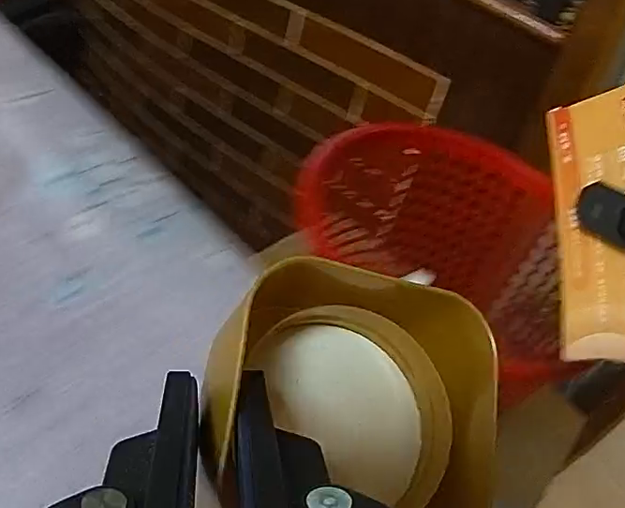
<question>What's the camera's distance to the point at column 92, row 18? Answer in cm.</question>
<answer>Around 102.0 cm</answer>
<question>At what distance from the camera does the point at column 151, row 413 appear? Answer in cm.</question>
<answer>Around 24.2 cm</answer>
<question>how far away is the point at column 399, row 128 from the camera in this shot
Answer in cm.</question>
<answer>Around 39.0 cm</answer>
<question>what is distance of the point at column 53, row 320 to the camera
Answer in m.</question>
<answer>Around 0.261 m</answer>
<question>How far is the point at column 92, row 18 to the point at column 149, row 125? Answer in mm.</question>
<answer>Around 271 mm</answer>
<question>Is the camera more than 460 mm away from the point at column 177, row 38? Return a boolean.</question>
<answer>True</answer>
